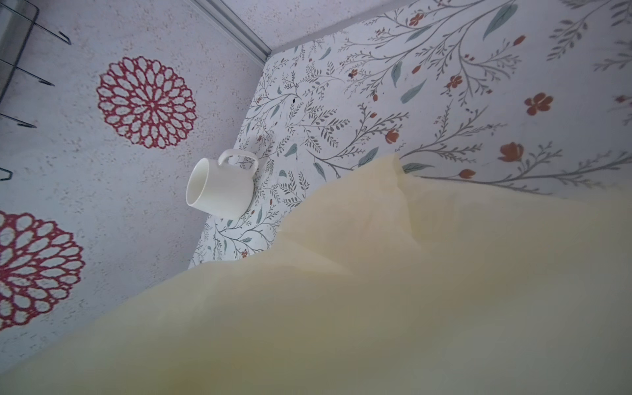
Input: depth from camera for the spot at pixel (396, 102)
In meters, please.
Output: I'd estimate 0.26 meters.
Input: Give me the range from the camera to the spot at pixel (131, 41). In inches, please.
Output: Close to 17 inches.
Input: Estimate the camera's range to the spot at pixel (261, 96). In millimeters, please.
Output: It's about 500 millimeters away.
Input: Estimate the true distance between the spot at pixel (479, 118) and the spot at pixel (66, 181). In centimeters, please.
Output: Best guess: 64 centimeters.
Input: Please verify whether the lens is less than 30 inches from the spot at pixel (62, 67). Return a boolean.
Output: true
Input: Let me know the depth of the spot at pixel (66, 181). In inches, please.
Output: About 16 inches from the camera.
